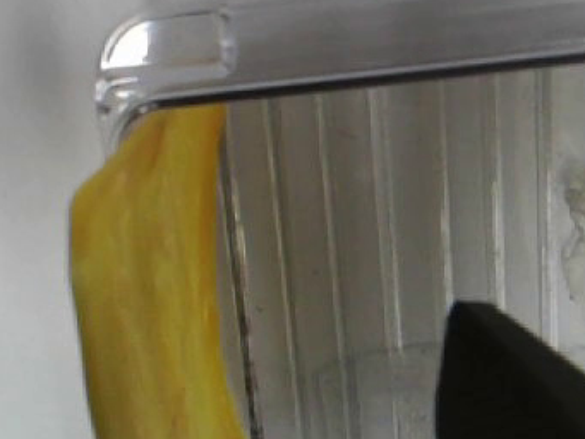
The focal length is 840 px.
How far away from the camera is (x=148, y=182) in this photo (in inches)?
4.94

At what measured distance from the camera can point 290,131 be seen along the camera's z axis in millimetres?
178

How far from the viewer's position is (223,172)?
0.588ft

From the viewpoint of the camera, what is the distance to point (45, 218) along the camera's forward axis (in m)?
0.179

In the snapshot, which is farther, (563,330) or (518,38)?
(563,330)

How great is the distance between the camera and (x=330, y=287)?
0.191 m

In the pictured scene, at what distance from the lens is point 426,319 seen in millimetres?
196

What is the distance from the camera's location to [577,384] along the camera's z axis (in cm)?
9.9

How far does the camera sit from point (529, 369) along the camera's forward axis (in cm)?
10.1

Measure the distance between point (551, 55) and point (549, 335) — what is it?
8.4cm

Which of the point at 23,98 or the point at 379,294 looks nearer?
the point at 23,98

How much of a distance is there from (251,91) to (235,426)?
9.8 cm

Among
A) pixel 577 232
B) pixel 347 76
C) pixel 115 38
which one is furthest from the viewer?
pixel 577 232

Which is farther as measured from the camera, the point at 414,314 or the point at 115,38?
the point at 414,314

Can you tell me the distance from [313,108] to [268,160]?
0.014m

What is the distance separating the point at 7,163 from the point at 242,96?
0.235ft

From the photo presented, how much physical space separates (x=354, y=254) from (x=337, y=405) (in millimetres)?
37

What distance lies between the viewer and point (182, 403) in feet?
0.473

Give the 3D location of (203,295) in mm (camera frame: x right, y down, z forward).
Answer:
(-18, 16, 176)

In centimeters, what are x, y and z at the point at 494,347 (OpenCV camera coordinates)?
(2.4, 1.5, 10.7)

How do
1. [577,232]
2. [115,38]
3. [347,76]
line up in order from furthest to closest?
1. [577,232]
2. [115,38]
3. [347,76]

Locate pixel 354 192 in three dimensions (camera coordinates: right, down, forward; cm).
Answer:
(1.3, -0.6, 18.4)

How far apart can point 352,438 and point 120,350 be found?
0.103 m
